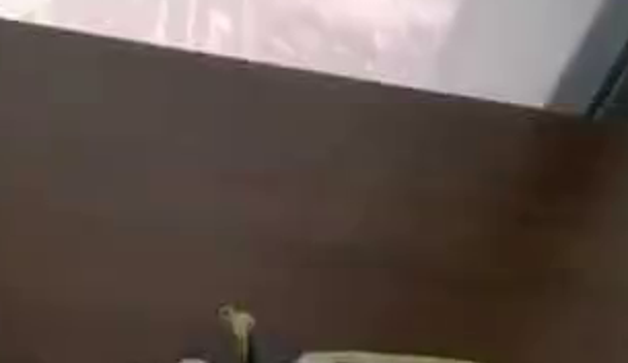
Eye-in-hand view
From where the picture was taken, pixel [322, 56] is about 0.585 m away.
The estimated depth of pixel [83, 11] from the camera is 0.536 m.
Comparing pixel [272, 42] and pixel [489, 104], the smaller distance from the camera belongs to pixel [489, 104].
